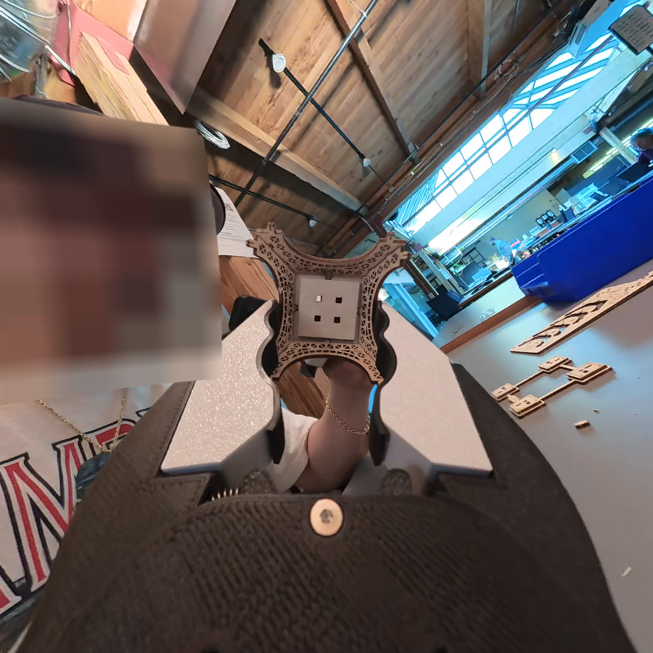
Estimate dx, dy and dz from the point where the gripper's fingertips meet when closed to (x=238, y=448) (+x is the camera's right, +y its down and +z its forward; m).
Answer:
(-0.021, 0.043, -0.088)

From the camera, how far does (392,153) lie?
4718 mm

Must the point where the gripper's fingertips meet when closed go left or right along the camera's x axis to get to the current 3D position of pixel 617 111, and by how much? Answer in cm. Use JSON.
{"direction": "right", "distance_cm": 497.1}

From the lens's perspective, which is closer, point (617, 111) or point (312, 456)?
point (312, 456)

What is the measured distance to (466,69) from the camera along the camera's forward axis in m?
4.006

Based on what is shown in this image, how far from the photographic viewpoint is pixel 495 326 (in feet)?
2.395

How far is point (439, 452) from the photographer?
6.5 cm

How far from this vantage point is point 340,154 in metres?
3.986

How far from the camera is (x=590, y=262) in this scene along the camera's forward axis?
1.495 feet

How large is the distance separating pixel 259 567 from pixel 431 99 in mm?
5594

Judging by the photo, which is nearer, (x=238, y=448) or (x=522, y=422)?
(x=238, y=448)

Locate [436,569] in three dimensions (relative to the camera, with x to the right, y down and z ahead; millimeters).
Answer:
(17, 39, 44)

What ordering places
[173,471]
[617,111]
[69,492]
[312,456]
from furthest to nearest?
[617,111], [312,456], [69,492], [173,471]

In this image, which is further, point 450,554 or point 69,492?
point 69,492

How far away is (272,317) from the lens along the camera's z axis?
0.119m

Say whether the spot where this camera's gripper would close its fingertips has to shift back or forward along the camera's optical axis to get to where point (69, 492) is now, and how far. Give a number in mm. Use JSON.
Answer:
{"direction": "forward", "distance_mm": 74}

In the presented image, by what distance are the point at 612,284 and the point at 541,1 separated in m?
5.979

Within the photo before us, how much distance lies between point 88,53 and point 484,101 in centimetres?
526.4

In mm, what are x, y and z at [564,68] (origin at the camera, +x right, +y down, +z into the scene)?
(3814, -4135, 4386)

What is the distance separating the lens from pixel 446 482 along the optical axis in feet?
0.193

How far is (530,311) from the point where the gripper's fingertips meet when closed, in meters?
0.664

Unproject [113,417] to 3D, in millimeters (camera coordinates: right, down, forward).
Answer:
(-225, 96, 289)

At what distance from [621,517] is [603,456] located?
46 mm

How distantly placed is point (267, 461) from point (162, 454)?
0.085 ft

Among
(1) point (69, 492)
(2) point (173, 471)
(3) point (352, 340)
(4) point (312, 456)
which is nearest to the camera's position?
(2) point (173, 471)

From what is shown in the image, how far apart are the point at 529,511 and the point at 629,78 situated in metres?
7.638

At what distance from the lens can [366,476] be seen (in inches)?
14.09
